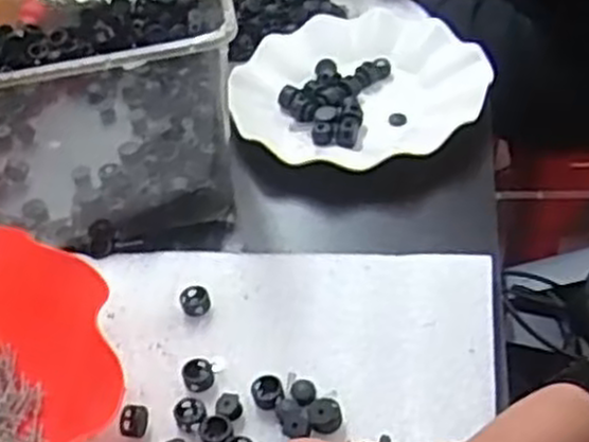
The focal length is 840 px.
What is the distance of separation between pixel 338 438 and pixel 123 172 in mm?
261

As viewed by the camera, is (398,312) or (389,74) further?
(389,74)

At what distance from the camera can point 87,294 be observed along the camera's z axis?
43.8cm

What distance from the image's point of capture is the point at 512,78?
1.036m

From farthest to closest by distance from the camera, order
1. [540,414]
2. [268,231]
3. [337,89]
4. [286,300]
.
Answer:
1. [337,89]
2. [268,231]
3. [286,300]
4. [540,414]

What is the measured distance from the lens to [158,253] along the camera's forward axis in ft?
1.747

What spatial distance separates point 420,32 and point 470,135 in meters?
0.138

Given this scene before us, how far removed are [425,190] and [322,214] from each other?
70 mm

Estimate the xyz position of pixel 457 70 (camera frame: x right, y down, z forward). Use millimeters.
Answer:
(118, -109, 627)

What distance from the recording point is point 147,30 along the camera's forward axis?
697mm

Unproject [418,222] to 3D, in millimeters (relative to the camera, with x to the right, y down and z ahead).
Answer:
(81, 1, 555)

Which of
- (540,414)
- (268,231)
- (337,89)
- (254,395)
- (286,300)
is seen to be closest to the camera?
(540,414)

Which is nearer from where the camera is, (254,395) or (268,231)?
(254,395)

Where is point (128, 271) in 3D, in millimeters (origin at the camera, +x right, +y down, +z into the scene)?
(-106, 33, 527)

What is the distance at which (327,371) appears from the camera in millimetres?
451

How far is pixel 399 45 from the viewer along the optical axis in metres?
0.670

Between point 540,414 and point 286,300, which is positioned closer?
point 540,414

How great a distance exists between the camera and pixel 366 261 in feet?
1.652

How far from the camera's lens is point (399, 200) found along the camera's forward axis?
1.854 feet

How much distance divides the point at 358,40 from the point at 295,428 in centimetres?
36.9

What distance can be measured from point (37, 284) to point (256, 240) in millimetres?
152

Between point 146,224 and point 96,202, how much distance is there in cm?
3.5

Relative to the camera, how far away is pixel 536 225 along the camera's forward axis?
1.065m
